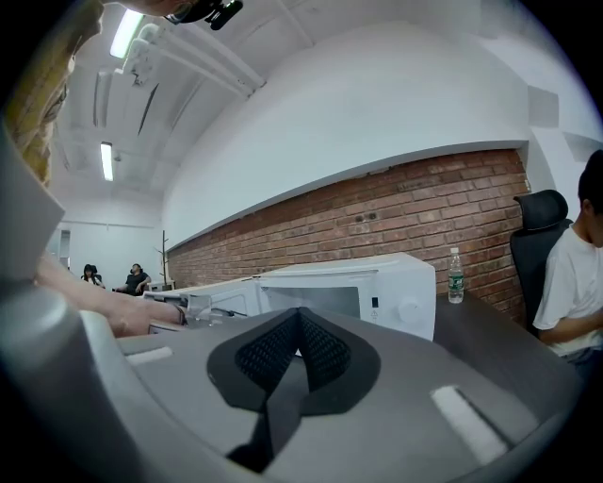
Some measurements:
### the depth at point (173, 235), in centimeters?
About 204.6 cm.

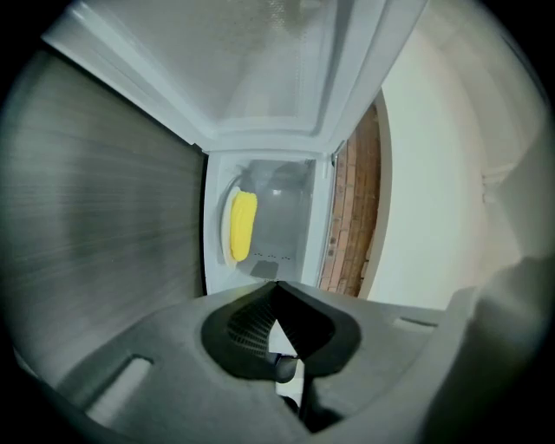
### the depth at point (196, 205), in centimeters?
About 23.8 cm.

